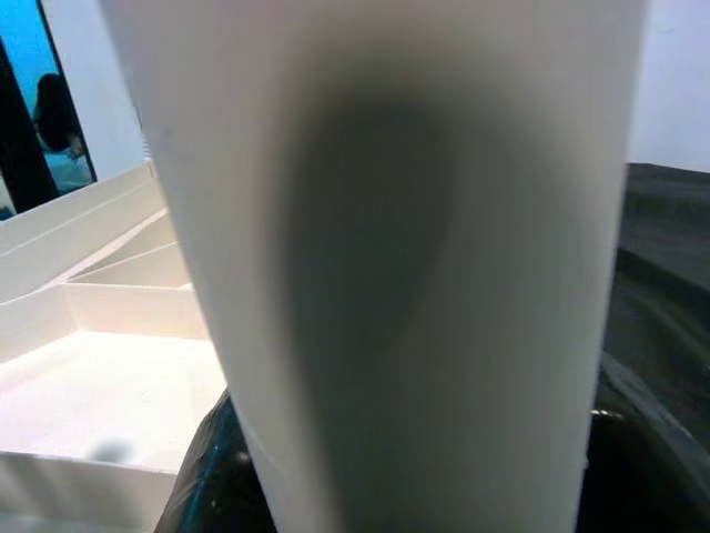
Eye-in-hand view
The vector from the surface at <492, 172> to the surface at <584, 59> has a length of 3 cm.
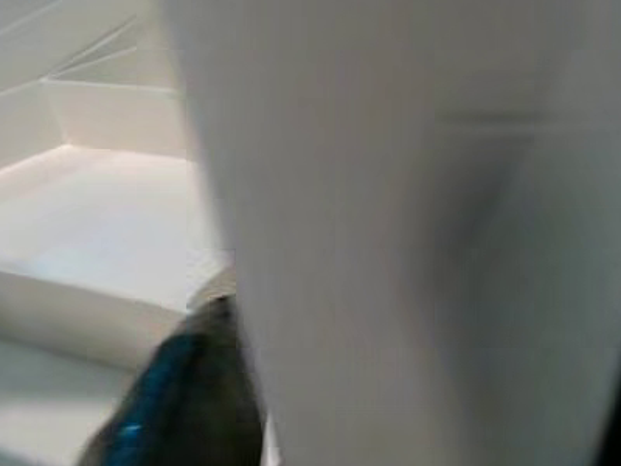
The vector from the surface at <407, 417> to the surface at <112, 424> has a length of 3 cm.
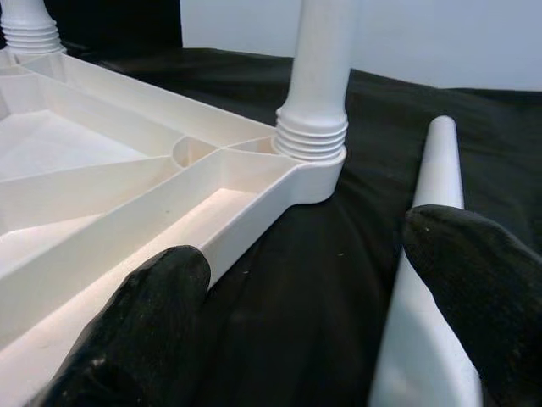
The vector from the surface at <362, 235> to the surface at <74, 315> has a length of 16 cm.
